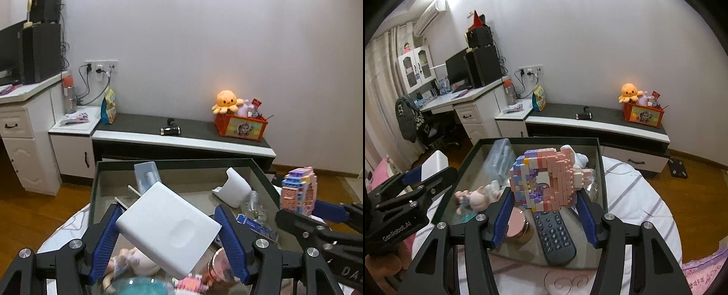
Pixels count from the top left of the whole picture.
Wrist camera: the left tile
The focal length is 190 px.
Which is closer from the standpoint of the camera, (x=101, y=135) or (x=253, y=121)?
(x=101, y=135)

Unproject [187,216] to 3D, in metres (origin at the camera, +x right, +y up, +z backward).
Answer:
(0.004, -0.038, -0.098)

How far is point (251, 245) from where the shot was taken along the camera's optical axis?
72 mm

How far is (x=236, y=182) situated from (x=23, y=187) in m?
1.458

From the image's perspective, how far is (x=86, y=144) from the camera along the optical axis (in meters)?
0.984

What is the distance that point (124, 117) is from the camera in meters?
1.225

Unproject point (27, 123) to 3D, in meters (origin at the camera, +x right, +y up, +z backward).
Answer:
(-0.798, 0.141, -0.709)

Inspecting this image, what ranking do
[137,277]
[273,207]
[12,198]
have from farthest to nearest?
[12,198], [273,207], [137,277]

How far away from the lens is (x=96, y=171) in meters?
0.248

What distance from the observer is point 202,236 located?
91 mm

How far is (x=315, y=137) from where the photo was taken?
5.001ft

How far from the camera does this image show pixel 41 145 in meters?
0.845

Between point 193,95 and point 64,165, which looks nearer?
point 64,165

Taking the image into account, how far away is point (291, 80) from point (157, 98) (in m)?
1.075

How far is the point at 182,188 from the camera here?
314 millimetres

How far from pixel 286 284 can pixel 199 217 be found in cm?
16.8

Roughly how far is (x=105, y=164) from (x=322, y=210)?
0.966ft
